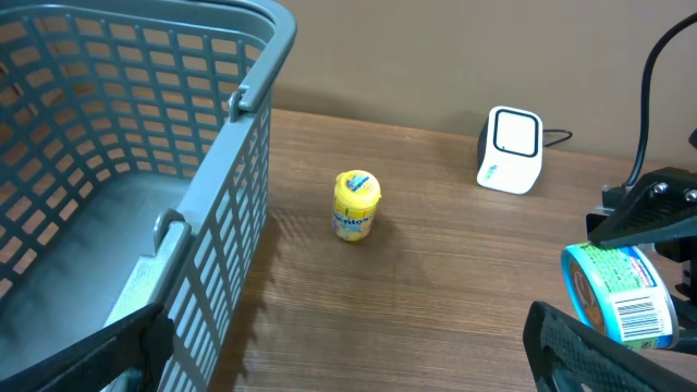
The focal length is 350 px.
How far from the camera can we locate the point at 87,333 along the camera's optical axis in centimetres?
35.7

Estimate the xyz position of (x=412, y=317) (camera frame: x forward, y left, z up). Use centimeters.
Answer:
(43.0, -7.7, -14.7)

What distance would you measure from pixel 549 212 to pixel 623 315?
390 millimetres

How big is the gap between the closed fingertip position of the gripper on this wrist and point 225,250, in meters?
0.209

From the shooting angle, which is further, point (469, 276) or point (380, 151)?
point (380, 151)

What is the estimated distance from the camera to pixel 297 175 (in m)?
0.564

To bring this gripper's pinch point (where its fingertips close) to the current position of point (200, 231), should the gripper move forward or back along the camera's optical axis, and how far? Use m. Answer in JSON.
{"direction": "forward", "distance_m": 0.071}

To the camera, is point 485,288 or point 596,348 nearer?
point 596,348

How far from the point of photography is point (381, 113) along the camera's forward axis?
677mm

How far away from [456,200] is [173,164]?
0.419 metres

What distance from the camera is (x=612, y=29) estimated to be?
523 millimetres

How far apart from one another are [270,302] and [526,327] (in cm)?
37.1

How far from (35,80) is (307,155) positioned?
0.350 meters

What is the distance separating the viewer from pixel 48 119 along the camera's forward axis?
38.1 cm

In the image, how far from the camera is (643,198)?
0.801 ft

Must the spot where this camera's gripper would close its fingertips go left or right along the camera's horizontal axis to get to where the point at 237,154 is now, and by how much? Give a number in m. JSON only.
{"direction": "left", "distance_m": 0.063}

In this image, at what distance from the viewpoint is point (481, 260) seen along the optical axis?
1.615 feet

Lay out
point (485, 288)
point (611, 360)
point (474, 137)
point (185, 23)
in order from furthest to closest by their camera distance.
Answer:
point (474, 137), point (485, 288), point (185, 23), point (611, 360)

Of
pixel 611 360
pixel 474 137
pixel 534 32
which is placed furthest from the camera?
pixel 474 137

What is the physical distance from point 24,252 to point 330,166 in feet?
1.298

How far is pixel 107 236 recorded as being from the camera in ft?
1.402

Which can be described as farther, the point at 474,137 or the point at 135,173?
the point at 474,137

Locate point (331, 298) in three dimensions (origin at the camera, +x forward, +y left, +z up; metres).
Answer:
(0.436, 0.021, -0.126)

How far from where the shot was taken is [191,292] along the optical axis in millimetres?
219

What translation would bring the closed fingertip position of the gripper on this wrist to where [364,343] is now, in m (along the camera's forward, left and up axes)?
(0.309, -0.019, -0.135)

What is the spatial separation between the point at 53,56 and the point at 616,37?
2.431ft

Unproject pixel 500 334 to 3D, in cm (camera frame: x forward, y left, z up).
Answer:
(42.5, -18.4, -16.7)
